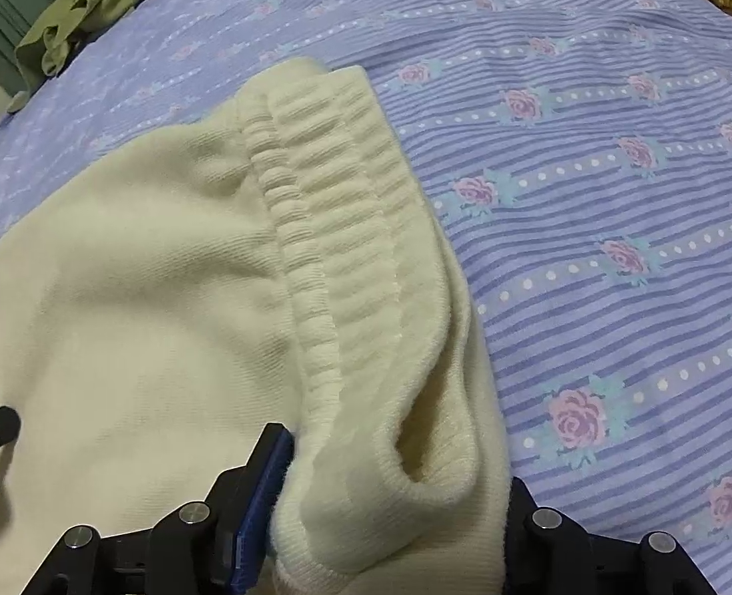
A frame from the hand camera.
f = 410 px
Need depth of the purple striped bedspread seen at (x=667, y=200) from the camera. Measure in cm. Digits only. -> 12.9
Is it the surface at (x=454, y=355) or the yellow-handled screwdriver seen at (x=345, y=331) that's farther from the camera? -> Can't see any yellow-handled screwdriver
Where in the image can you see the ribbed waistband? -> (x=340, y=214)
